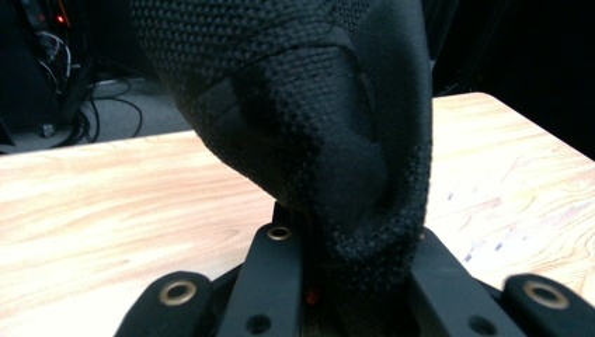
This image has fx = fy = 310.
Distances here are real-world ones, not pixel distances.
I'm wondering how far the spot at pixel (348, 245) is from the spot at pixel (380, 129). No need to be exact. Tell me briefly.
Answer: approx 1 inch
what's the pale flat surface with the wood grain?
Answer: it looks like a wooden tabletop.
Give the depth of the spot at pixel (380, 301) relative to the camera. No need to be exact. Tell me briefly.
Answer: Its depth is about 3 inches.
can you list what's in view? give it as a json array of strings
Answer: ["black textured fabric item", "gripper fingers", "wooden table", "cables"]
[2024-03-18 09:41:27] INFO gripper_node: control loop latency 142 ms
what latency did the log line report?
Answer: the log line reported a control loop latency of 142 ms.
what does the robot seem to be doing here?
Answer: picking up or holding some black fabric
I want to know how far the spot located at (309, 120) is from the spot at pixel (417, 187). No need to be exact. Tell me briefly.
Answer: Roughly 1 inch.
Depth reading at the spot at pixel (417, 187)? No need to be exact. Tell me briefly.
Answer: 3 inches.
